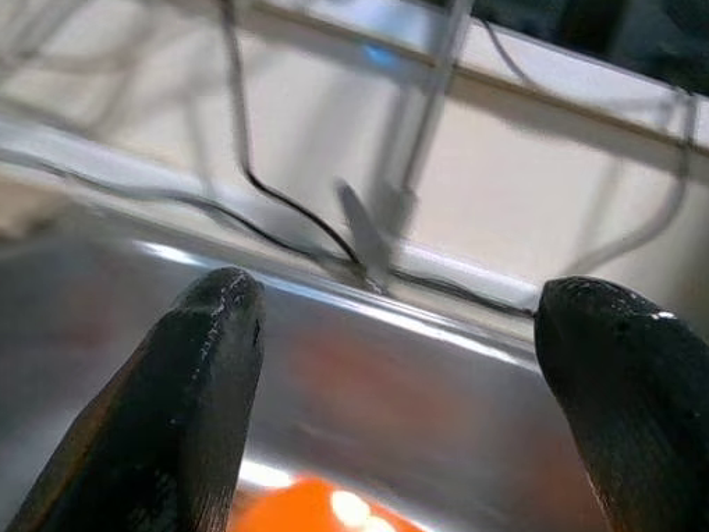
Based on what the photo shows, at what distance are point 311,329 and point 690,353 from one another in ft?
1.286

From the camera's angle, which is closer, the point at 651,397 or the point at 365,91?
the point at 651,397

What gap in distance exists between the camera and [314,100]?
509mm

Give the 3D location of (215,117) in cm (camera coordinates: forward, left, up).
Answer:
(51.6, 13.1, 13.9)

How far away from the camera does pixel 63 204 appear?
1.335 feet

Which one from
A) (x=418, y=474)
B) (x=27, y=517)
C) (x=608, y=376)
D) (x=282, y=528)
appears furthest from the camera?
(x=418, y=474)

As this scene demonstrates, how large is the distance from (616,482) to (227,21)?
507 millimetres

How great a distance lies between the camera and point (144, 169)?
1.723ft

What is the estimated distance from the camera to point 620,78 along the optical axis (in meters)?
0.458

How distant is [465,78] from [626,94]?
0.135 meters

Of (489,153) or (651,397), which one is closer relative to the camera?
(651,397)

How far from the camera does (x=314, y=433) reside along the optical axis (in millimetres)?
467

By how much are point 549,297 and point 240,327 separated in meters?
0.054

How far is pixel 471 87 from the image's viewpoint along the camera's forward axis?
0.494 m

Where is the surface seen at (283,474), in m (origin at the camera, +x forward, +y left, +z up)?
(0.466, 0.059, -0.171)

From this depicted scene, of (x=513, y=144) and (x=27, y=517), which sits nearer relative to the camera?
(x=27, y=517)

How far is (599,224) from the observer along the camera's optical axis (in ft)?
1.723

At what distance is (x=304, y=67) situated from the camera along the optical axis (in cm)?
50.1

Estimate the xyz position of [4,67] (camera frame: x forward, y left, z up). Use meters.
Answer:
(0.494, 0.316, 0.179)

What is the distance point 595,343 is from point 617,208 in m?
0.491

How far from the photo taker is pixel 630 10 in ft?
1.558

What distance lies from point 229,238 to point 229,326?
43.2cm

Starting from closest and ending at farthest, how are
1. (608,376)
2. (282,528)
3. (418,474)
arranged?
(608,376), (282,528), (418,474)
